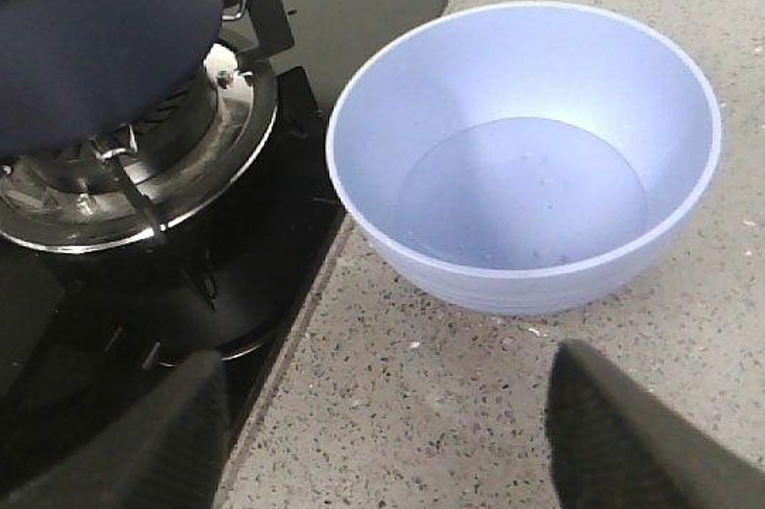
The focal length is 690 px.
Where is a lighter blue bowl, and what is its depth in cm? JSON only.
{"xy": [523, 150], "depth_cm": 33.8}
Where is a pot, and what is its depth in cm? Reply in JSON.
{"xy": [78, 6], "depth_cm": 26.8}
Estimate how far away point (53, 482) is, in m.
0.07
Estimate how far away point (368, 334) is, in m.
0.30
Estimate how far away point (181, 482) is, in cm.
9.0
